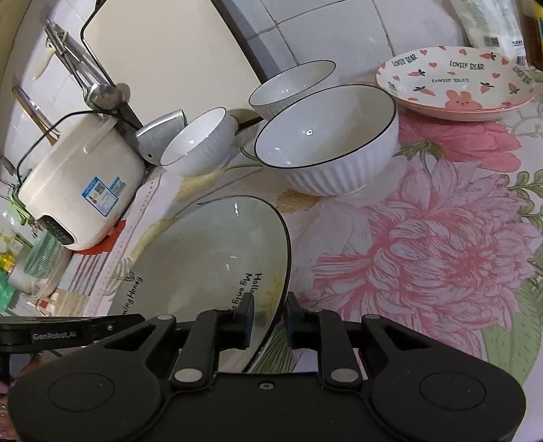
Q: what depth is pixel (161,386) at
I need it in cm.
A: approx. 4.9 cm
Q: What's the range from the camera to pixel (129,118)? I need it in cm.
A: approx. 45.9 cm
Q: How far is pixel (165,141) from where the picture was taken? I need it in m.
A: approx. 0.463 m
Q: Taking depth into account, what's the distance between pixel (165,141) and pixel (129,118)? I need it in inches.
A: approx. 4.2 in
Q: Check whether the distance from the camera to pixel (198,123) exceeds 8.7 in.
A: yes
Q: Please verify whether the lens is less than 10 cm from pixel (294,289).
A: no
